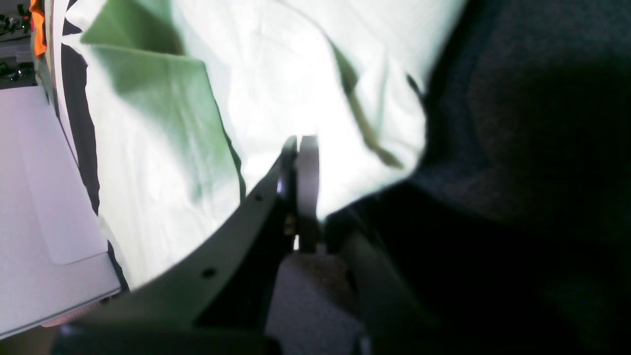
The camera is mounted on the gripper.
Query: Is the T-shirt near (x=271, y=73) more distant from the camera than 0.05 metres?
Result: Yes
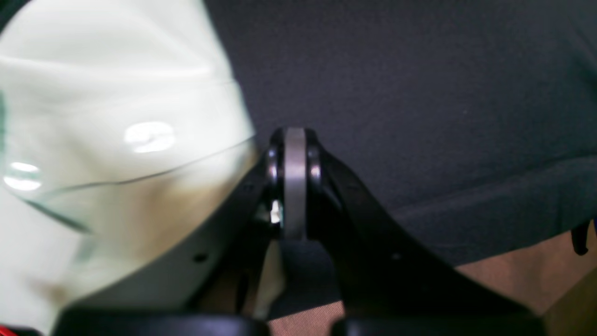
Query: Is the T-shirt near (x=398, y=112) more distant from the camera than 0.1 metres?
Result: Yes
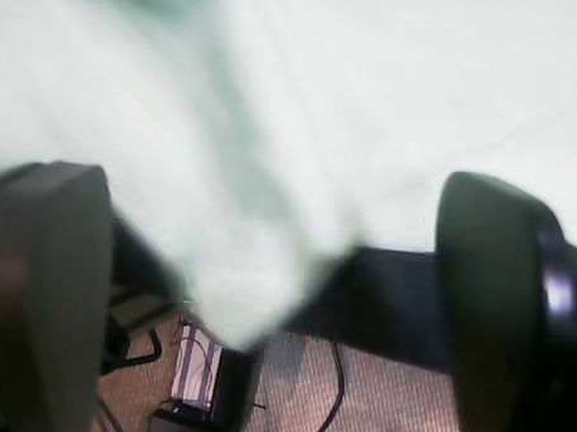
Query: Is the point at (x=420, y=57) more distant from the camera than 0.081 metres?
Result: Yes
